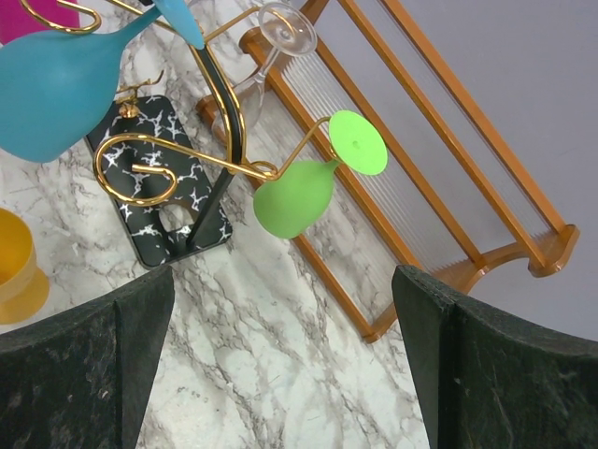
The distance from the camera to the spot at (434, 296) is 10.7 cm.
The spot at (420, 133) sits 60.3 cm from the camera.
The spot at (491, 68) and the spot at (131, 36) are 50.7 cm apart.
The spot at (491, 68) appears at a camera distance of 55.1 cm.
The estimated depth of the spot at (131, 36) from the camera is 27.8 cm.
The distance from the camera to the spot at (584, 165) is 48.4 cm.
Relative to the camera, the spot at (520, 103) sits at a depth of 52.9 cm.
